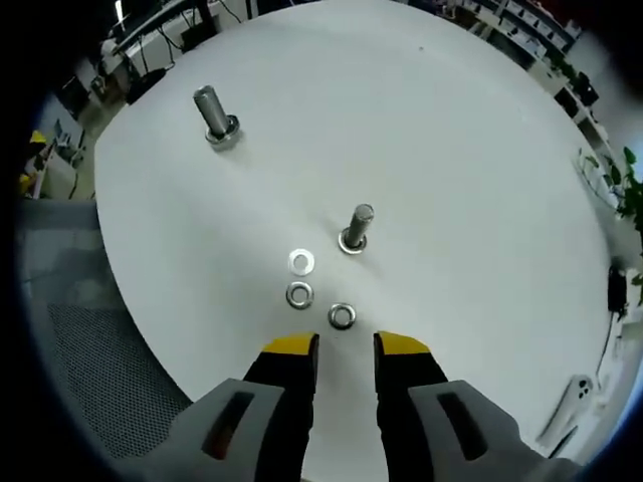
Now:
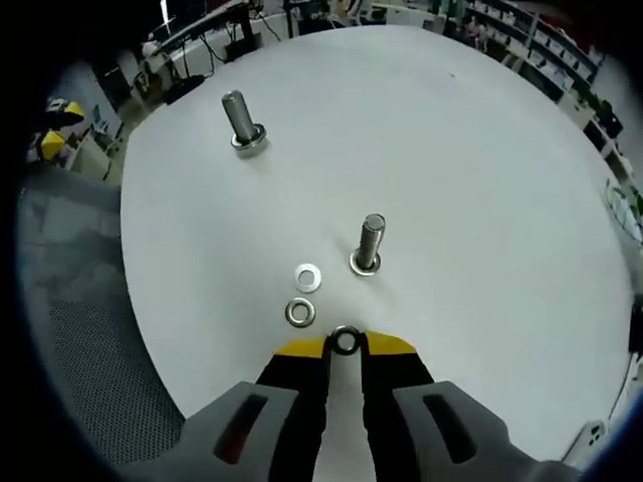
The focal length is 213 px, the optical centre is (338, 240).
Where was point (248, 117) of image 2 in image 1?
[221, 111]
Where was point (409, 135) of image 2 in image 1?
[382, 113]
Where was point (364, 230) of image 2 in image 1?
[354, 219]
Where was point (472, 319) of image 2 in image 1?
[455, 285]
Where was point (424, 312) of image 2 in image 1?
[411, 282]
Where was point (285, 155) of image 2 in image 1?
[262, 144]
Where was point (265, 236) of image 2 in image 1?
[254, 228]
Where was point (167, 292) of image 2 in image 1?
[166, 298]
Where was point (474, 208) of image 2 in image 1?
[449, 181]
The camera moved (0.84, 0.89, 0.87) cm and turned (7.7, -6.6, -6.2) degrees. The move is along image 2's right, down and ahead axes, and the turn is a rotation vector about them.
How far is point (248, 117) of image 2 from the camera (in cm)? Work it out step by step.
In image 1: (221, 111)
Lens distortion: too large to triangulate
Depth by eye: about 15.8 cm
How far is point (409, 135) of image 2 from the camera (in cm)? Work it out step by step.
In image 1: (382, 113)
Lens distortion: too large to triangulate
Depth by eye: about 19.3 cm
